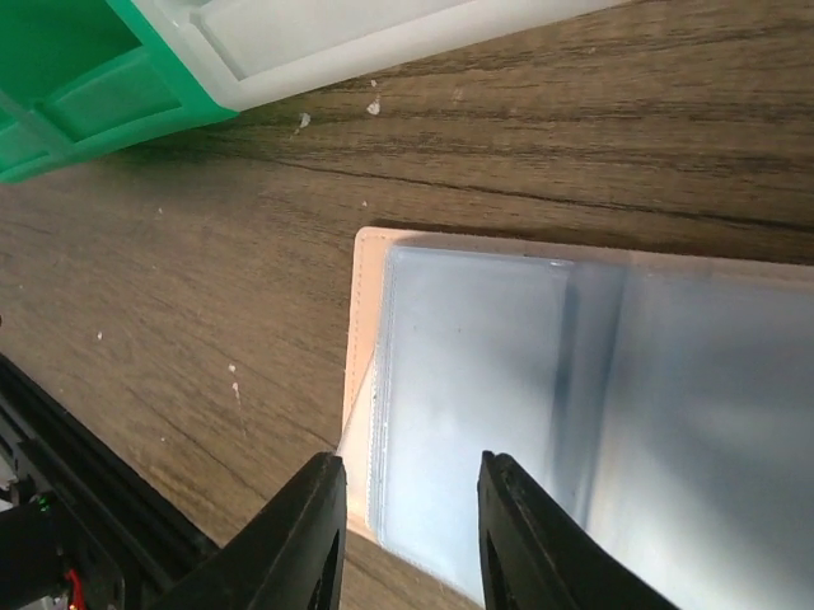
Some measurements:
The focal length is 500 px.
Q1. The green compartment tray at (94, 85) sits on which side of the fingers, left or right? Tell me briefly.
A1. Left, I think.

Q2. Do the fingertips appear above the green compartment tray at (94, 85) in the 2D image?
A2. No.

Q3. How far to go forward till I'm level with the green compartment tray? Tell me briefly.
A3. About 12.4 centimeters along the axis.

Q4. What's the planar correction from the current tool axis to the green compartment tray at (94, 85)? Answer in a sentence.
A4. It's 11.7 centimeters to the left and 6.8 centimeters up.

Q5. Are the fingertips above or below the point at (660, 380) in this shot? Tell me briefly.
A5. The fingertips appear below the point at (660, 380) in the shot.

